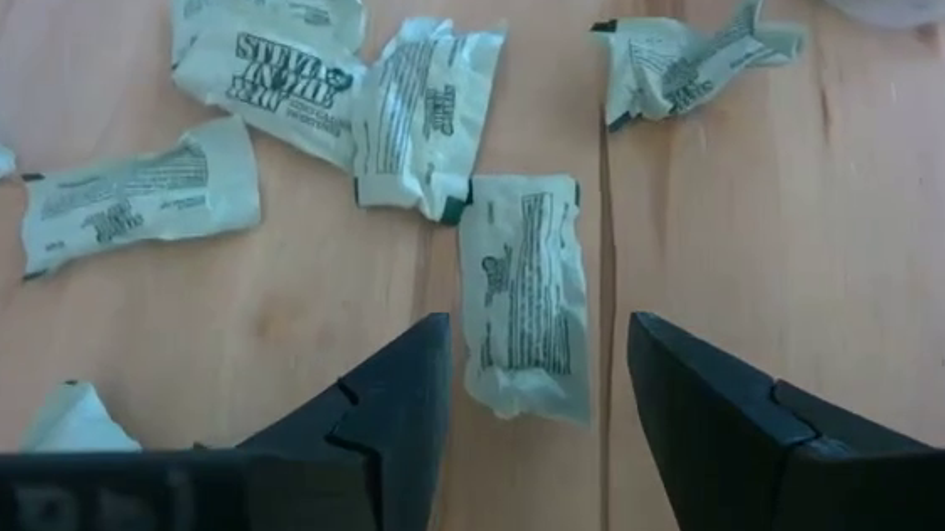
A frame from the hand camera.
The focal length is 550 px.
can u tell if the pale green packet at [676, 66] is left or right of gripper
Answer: right
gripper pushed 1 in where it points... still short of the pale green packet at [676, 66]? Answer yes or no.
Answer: Yes.
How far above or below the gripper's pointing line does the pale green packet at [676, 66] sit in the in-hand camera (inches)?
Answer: 2.0 up
